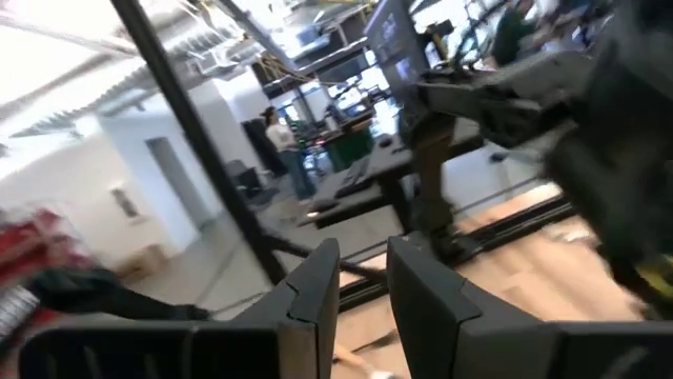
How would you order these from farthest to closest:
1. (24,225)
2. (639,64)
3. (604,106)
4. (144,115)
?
(144,115)
(24,225)
(604,106)
(639,64)

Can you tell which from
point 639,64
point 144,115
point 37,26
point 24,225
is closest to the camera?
point 639,64

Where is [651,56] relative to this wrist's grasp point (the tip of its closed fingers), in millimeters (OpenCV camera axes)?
(139, -82, 50)

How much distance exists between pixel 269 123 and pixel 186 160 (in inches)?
64.35

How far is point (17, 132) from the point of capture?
14.058ft

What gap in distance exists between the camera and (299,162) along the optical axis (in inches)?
191.41

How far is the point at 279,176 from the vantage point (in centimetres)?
498.8

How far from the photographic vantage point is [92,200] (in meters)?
4.656

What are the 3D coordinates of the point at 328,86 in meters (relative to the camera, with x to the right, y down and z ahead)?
(-0.087, -1.618, 5.329)

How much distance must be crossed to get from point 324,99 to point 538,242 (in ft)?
16.320

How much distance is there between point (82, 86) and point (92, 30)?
1018 mm

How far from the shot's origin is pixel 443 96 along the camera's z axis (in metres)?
0.371

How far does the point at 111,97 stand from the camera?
182.28 inches

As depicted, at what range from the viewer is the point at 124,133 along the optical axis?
4.980 m

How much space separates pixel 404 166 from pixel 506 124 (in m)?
0.863

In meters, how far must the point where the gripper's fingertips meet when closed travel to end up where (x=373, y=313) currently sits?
0.653

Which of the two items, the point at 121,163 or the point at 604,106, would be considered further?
the point at 121,163

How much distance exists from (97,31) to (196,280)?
2.982 meters

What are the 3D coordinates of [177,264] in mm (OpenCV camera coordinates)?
(-2313, 1090, 5016)

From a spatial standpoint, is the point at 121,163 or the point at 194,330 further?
the point at 121,163

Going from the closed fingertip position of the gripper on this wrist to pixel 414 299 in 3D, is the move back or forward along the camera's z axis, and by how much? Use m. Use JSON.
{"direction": "back", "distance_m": 0.026}

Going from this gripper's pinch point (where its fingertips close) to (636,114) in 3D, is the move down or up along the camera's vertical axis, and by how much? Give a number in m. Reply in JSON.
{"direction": "up", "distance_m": 0.057}

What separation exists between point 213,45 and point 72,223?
3.090m

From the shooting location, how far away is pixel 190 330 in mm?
35

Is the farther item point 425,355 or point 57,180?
point 57,180

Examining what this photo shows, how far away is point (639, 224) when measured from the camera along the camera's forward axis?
0.185 metres

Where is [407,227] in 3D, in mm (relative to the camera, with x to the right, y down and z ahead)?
(244, 124, 1140)
